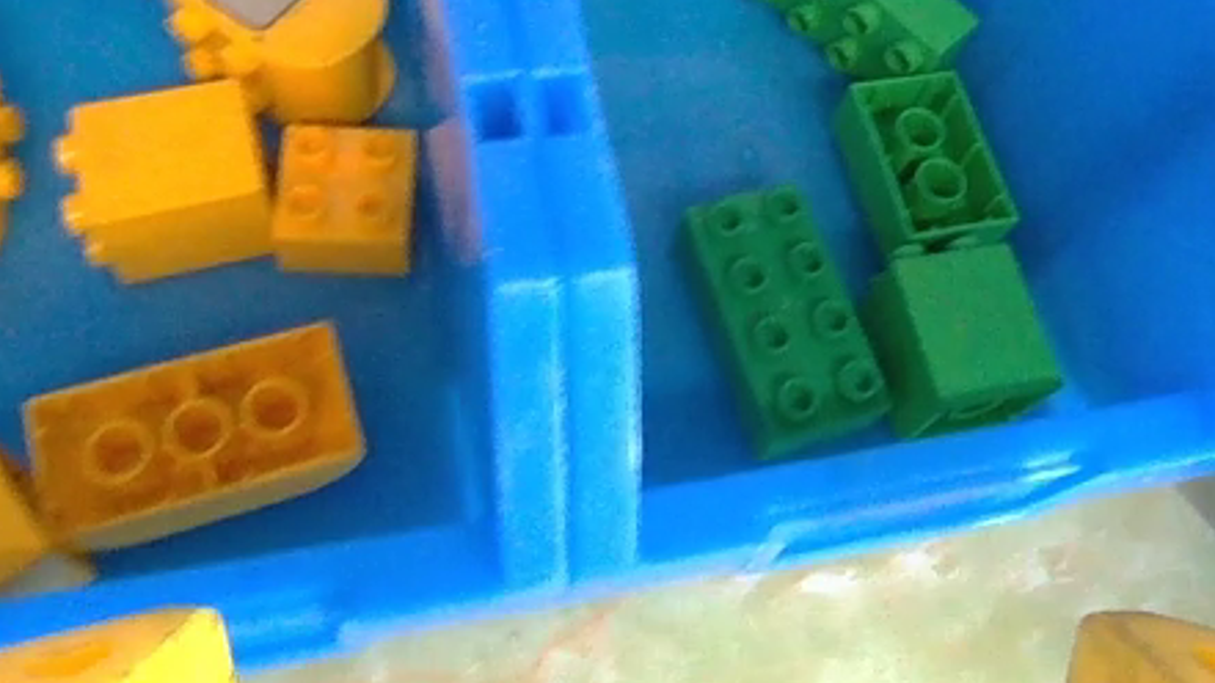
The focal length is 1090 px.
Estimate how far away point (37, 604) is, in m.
0.18
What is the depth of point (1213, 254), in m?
0.22
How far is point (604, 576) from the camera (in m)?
0.20
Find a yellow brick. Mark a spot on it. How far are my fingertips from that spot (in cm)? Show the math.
Where the fingertips would meet: pixel (648, 599), depth ≈ 9.5 cm
Yellow brick: pixel (155, 453), depth ≈ 22.6 cm
Ahead = object depth - fingertip depth = 22.6 - 9.5 = 13.1 cm
Right of the fingertips ≈ -10.2 cm
Down from the fingertips ≈ 1.1 cm
Straight-line distance = √(ahead² + right² + down²) = √(13.1² + (-10.2)² + 1.1²) = 16.6 cm
